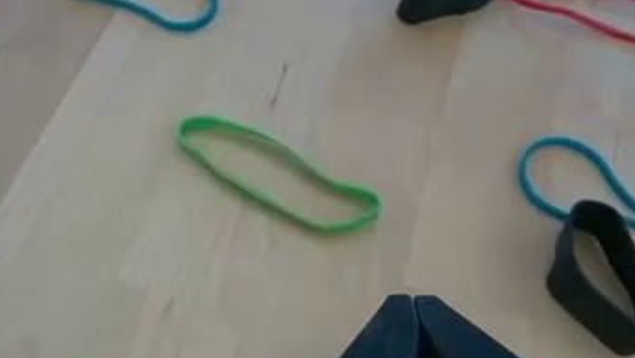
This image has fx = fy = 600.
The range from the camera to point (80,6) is 250 mm.
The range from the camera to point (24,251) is 197 mm.
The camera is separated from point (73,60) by 236 mm.
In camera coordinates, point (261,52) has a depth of 248 mm.
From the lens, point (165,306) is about 192 mm away.
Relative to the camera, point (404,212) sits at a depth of 219 mm.
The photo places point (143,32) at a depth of 247 mm.
